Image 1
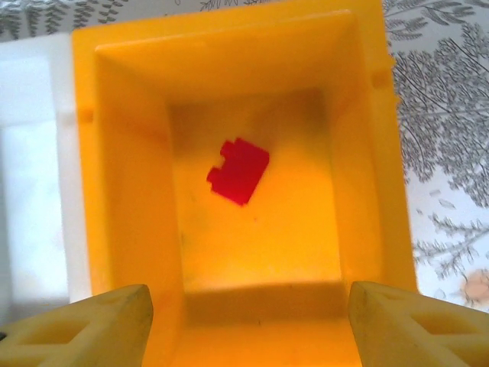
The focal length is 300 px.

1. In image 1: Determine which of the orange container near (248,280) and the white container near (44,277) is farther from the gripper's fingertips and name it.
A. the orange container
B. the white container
B
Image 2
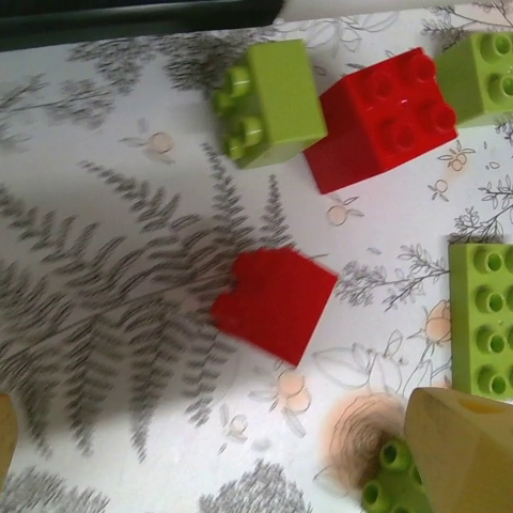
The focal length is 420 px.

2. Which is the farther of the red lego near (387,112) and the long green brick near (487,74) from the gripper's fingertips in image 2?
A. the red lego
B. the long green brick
B
